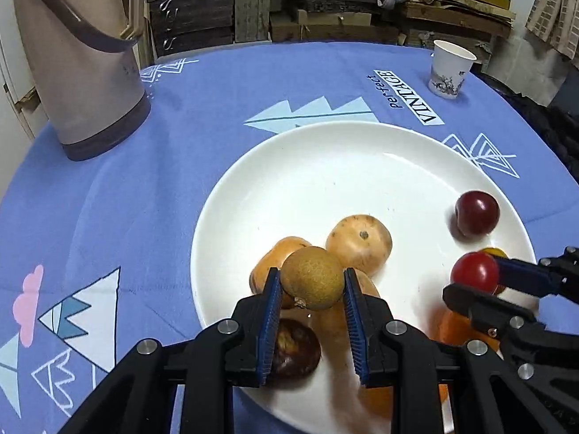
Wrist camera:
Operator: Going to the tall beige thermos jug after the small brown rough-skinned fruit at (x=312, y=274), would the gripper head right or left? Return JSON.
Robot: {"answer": "left"}
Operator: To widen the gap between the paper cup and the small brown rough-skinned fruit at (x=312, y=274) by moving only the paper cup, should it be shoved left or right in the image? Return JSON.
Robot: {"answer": "right"}
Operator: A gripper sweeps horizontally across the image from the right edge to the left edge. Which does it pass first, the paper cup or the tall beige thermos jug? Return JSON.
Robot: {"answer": "the paper cup"}
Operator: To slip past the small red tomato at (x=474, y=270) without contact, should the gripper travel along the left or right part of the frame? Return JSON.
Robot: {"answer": "left"}
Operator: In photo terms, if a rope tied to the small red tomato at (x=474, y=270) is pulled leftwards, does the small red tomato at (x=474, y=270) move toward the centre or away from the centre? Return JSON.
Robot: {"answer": "toward the centre"}
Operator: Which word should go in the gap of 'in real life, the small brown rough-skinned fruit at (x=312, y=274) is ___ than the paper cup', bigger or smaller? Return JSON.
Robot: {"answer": "smaller"}
